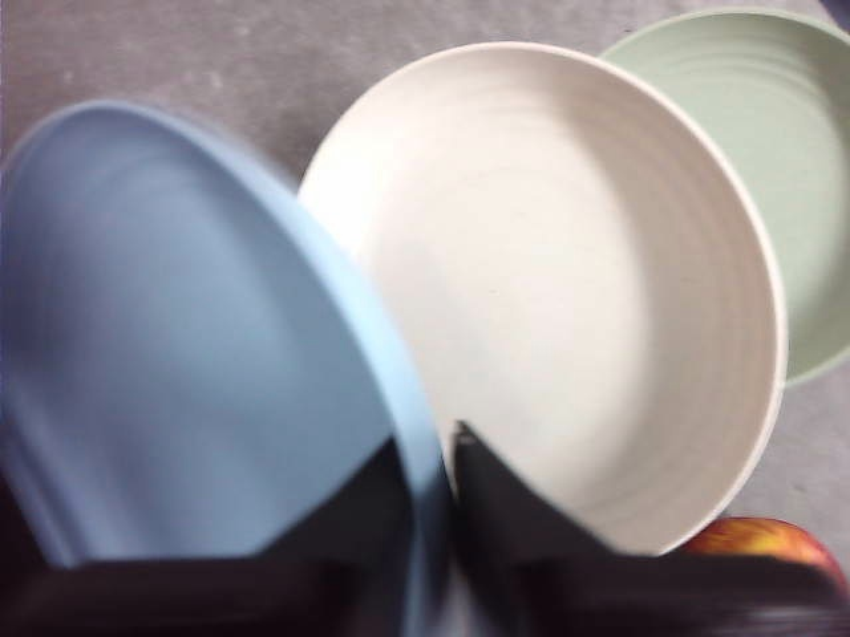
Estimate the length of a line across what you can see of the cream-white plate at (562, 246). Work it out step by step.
Real size ≈ 18.2 cm
Edge pixels: (441, 54), (710, 518)
Size in the image = √((710 - 441)² + (518 - 54)²) = 536 px
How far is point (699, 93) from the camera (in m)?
0.321
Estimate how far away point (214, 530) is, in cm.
18.7
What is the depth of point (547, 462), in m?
0.242
